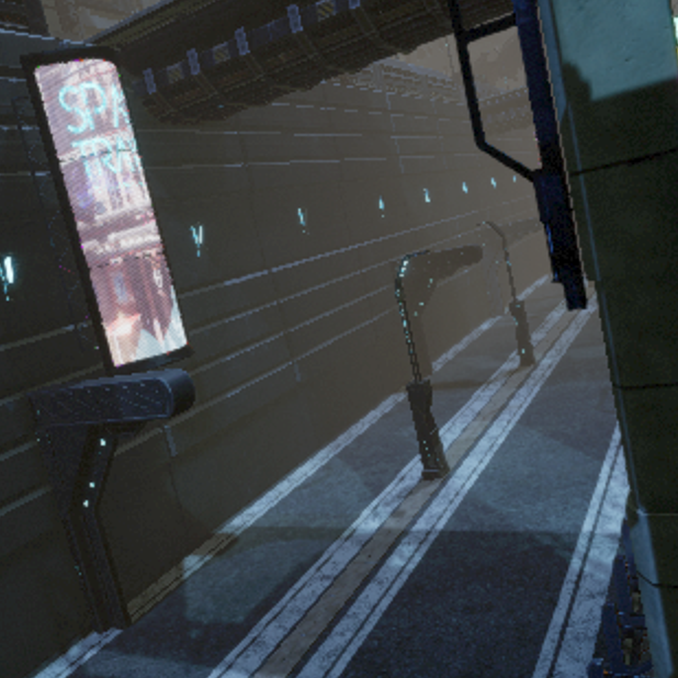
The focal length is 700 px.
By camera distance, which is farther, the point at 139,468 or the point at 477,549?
the point at 139,468

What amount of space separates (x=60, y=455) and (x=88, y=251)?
4.64 metres

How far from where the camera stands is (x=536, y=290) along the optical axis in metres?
46.1

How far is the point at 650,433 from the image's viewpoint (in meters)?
6.02

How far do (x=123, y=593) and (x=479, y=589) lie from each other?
7.48m

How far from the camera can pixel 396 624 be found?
11.9 metres

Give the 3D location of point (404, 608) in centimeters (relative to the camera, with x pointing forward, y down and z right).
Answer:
(1226, 469, 111)

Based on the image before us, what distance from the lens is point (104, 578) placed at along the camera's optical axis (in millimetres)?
13423

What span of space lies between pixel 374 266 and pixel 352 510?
12.4 meters

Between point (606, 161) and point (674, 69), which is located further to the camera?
point (606, 161)

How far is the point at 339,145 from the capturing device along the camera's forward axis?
25816 mm

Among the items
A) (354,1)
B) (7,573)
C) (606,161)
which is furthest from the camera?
(354,1)

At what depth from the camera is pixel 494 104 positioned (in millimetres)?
41572

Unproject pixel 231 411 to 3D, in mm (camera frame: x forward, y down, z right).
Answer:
(18363, 1910, -2875)

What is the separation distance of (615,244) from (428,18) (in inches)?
387

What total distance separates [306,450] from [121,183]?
998cm

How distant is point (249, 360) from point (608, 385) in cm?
1146

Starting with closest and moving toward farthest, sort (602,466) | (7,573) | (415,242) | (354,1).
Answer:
1. (7,573)
2. (354,1)
3. (602,466)
4. (415,242)

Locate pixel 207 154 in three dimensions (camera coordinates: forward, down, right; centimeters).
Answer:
(1882, -498, -360)

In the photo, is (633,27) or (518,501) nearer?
(633,27)

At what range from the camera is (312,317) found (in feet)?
75.7

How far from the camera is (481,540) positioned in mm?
14145

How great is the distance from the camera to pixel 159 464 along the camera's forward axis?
15.8 meters
